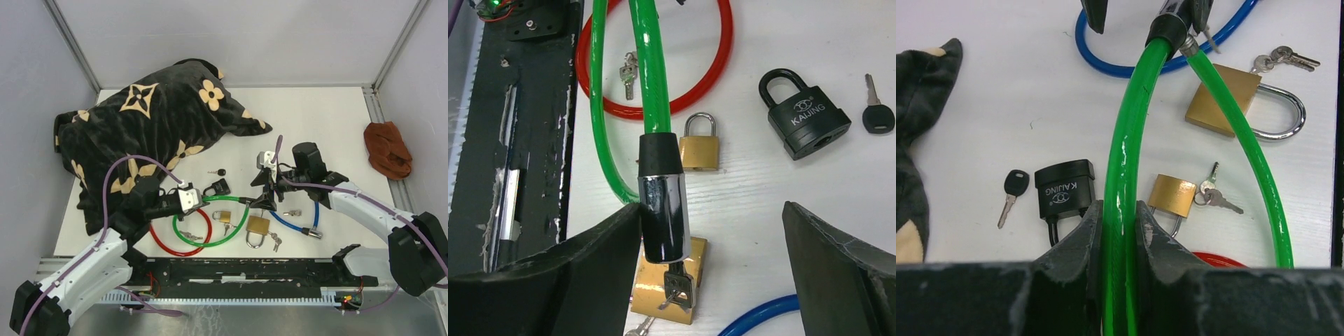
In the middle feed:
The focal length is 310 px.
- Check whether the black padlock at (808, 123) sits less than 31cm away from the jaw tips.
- Yes
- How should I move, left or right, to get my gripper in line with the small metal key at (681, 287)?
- Left
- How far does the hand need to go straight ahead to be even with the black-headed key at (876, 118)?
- Roughly 5.2in
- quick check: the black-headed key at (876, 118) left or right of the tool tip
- Right
